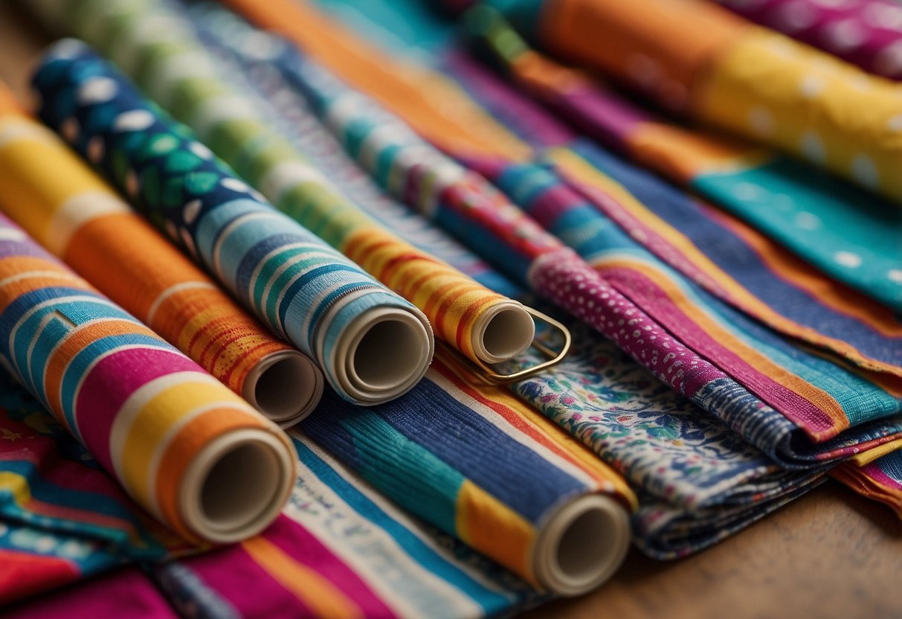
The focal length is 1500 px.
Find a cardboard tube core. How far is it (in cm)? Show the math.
Position in the image: (236, 486)
Edge pixels: (192, 530), (280, 441)
Apparent size = √((280 − 192)² + (530 − 441)²) = 125 px
Real size ≈ 3.9 cm
Depth = focal length × real size / apparent size = 1500 × 3.9 / 125 = 46.8 cm
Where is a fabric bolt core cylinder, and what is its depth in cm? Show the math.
Position in the image: (237, 232)
Edge pixels: (42, 67), (413, 384)
Apparent size = √((413 − 42)² + (384 − 67)²) = 488 px
Real size ≈ 16.9 cm
Depth = focal length × real size / apparent size = 1500 × 16.9 / 488 = 51.9 cm
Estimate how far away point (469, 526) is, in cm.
46.8
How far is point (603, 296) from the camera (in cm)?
52.7
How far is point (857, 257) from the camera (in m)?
0.579
